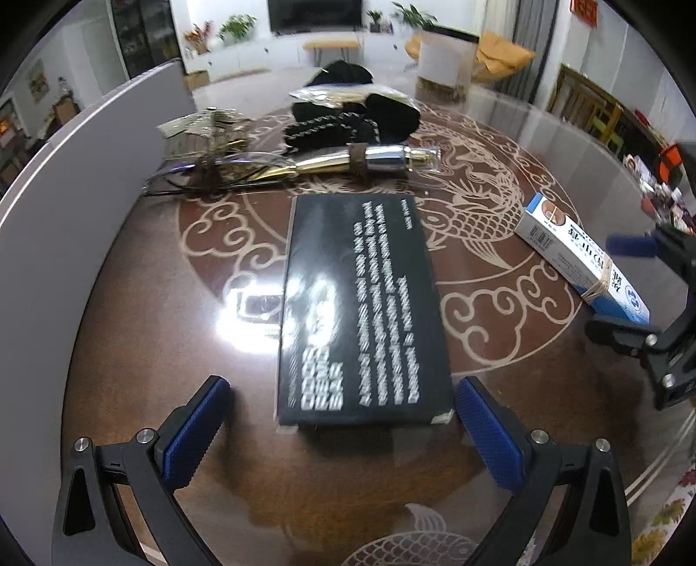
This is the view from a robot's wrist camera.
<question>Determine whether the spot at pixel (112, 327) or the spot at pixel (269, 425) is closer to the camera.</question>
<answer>the spot at pixel (269, 425)</answer>
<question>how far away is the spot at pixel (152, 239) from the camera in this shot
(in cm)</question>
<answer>approximately 17.3 cm</answer>
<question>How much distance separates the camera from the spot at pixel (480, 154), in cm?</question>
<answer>approximately 22.2 cm</answer>
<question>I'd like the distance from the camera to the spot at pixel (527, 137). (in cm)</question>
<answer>approximately 25.8 cm</answer>
